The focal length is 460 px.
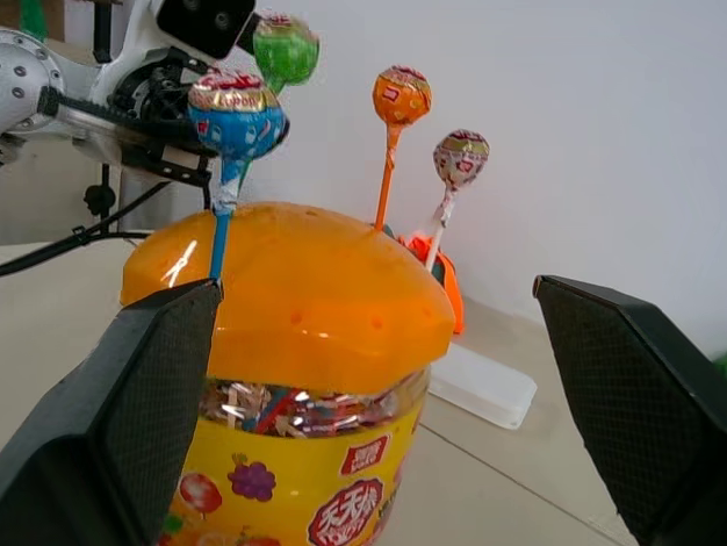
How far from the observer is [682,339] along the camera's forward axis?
0.07 m

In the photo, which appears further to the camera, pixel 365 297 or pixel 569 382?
pixel 365 297

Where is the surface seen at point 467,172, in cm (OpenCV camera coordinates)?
(5.5, -5.4, 24.5)

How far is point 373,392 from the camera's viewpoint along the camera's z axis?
0.566ft

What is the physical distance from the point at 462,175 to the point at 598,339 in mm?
181

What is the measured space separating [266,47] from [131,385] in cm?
15.6

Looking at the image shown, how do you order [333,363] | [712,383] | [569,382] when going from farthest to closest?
1. [333,363]
2. [569,382]
3. [712,383]

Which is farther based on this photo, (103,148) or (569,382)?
(103,148)

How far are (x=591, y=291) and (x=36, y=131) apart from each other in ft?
0.97

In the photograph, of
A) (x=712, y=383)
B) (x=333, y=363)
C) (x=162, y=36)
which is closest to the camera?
(x=712, y=383)

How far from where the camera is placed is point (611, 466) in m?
0.07

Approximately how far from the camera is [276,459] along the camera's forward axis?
16.7cm

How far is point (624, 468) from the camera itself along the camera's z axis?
0.07 meters

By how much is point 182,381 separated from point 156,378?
0.01 metres

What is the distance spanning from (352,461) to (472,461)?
218 mm

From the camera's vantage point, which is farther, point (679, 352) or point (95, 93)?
point (95, 93)

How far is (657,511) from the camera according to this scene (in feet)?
0.21

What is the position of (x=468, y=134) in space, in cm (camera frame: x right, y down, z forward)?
(5.7, -7.6, 24.9)

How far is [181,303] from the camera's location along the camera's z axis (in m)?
0.08

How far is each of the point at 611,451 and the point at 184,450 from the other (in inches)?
2.79

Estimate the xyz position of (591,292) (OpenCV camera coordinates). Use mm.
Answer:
(40, 3, 81)

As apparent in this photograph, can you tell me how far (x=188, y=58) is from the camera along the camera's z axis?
23.2 cm

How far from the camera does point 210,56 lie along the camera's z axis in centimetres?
23.8
